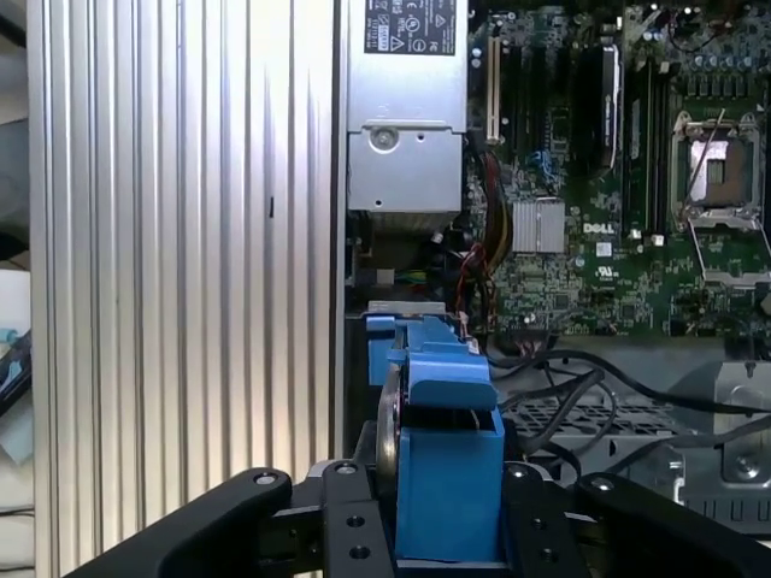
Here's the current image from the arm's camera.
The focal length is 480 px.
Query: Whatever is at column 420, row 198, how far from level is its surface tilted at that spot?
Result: 4 deg
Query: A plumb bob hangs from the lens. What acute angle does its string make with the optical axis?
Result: 2 deg
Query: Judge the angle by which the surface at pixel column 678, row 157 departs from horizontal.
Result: 2 deg
